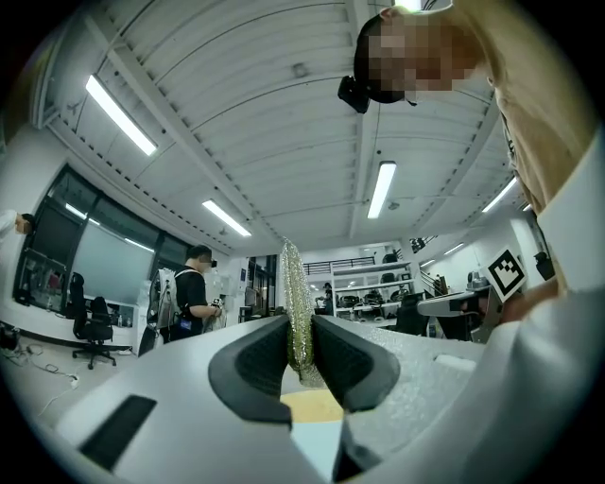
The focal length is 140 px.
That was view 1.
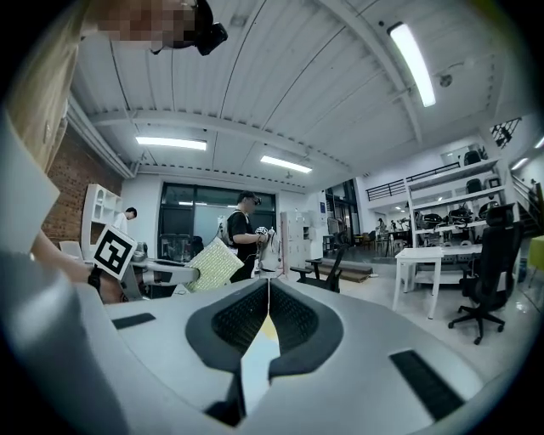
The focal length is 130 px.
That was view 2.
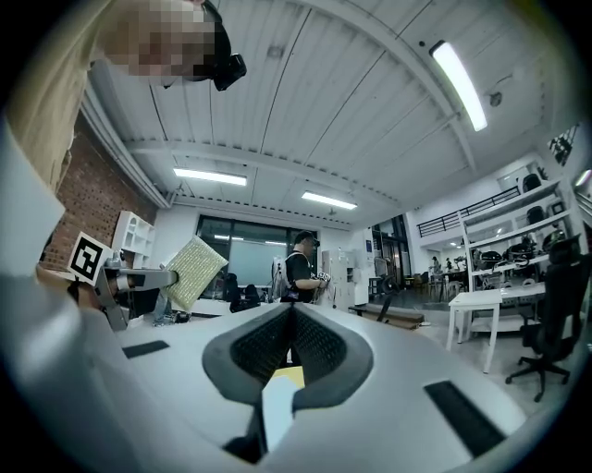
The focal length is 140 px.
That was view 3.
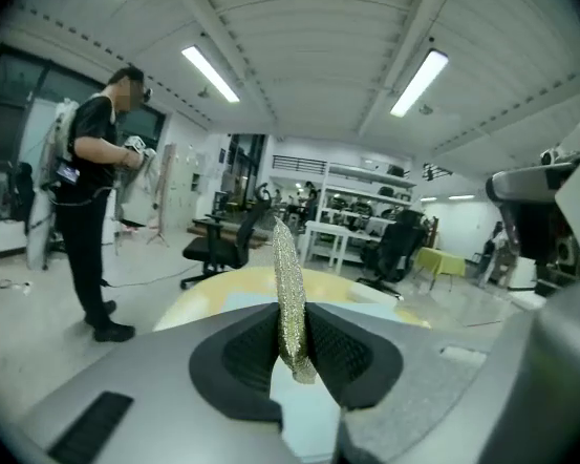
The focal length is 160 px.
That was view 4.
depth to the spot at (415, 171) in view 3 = 7 feet
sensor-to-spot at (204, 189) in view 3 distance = 11 feet
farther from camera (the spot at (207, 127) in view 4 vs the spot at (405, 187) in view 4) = the spot at (207, 127) in view 4
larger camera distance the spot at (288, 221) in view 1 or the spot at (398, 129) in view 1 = the spot at (288, 221) in view 1
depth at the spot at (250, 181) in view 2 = 14 feet
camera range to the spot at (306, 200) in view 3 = 12 feet
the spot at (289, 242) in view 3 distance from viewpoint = 16 feet
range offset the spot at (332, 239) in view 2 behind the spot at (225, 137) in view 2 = 10 feet
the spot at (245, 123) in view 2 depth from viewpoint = 7 feet
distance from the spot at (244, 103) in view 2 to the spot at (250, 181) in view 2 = 9 feet
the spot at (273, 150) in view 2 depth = 10 feet
